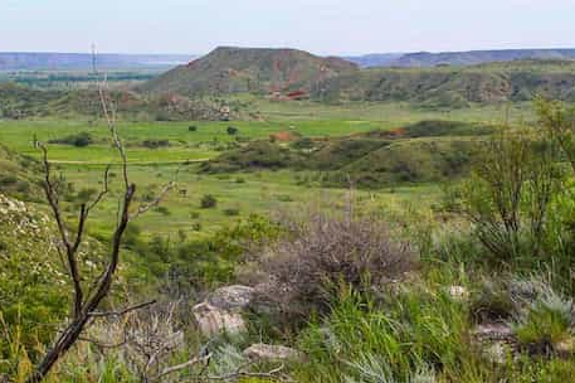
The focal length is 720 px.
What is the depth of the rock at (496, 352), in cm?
401.6
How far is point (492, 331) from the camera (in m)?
4.477
